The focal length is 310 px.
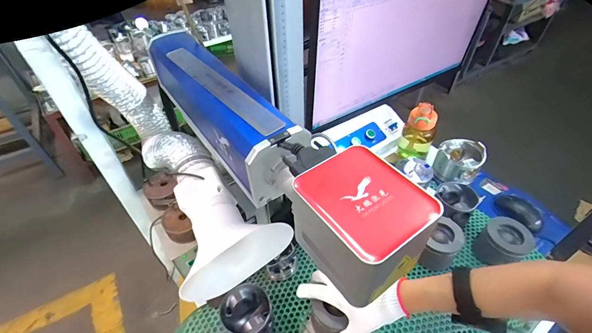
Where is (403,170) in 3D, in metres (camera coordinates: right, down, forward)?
(0.283, 0.011, 0.820)

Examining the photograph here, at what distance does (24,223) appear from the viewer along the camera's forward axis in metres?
1.930

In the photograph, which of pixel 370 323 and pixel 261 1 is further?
pixel 370 323

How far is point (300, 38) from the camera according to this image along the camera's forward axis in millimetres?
500

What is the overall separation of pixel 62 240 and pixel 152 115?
180.3cm

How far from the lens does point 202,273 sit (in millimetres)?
480

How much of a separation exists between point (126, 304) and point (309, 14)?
154.2 centimetres

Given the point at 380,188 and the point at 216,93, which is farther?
the point at 216,93

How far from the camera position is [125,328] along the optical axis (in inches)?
53.82

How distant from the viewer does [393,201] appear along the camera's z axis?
294 millimetres

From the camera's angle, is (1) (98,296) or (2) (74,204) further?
(2) (74,204)

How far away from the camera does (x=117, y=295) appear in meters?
1.424

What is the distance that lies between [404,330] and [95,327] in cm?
139.0

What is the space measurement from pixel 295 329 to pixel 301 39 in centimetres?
52.0

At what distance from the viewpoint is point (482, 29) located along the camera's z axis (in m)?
2.056

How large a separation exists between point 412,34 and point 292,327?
3.039 ft

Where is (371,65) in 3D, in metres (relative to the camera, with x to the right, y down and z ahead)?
(0.314, -0.418, 1.294)

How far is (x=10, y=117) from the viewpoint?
1.657 meters

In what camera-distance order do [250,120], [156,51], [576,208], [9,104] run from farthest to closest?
[576,208] → [9,104] → [156,51] → [250,120]

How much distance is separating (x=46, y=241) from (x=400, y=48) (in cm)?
230.5

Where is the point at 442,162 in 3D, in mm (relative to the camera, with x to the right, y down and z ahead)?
(399, -10, 853)

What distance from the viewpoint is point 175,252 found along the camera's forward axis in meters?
0.594

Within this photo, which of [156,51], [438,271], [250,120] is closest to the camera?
[250,120]
